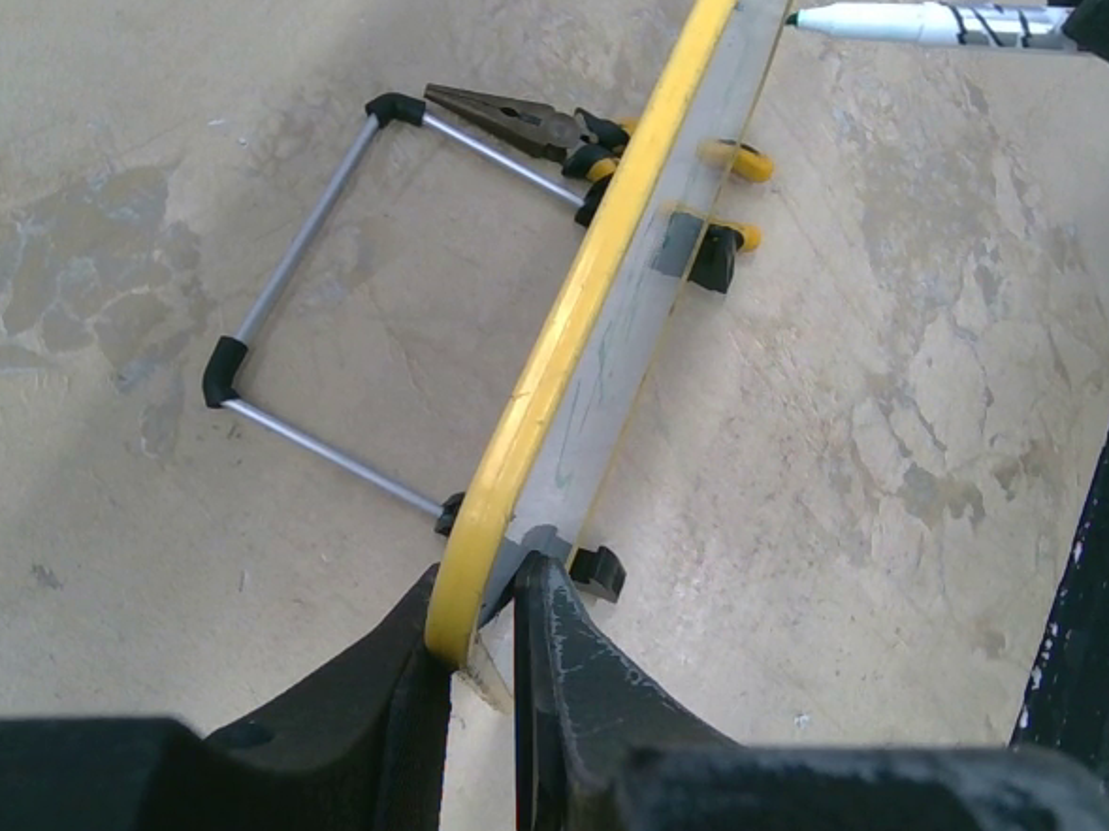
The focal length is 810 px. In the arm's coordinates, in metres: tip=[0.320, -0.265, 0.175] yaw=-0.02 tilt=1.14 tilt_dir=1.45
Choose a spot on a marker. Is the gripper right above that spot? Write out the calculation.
Marker: pixel (917, 23)
Spot straight below the gripper: (496, 573)
Error right in the image ~ 0.099 m
Error up in the image ~ 0.133 m
Image right, in the arm's axes = (cos(yaw), sin(yaw)) = (cos(-0.02), sin(-0.02)) = (1.000, -0.020)
Image up, in the arm's axes = (-sin(yaw), cos(yaw)) = (0.020, 1.000)
Move = error right * image right + error up * image up = 0.099 * (1.000, -0.020) + 0.133 * (0.020, 1.000) = (0.102, 0.131) m
Target = tip + move = (0.320, -0.265) + (0.102, 0.131) = (0.422, -0.134) m
Distance to move = sqrt(0.102**2 + 0.131**2) = 0.166 m
Lined up (within 0.02 m)? 0.166 >= 0.02, so no
